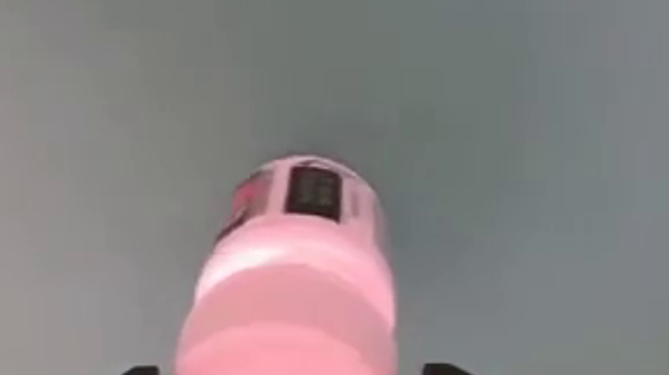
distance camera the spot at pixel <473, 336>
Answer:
5.7in
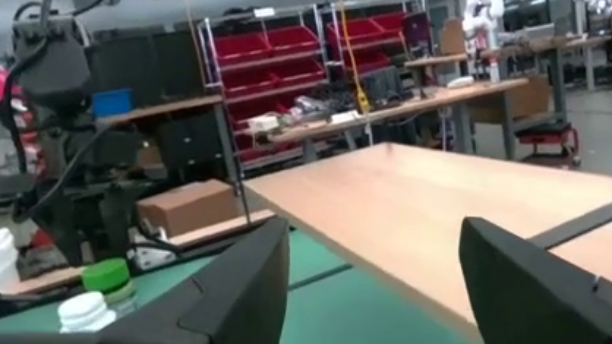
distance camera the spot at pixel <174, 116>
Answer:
146.1in
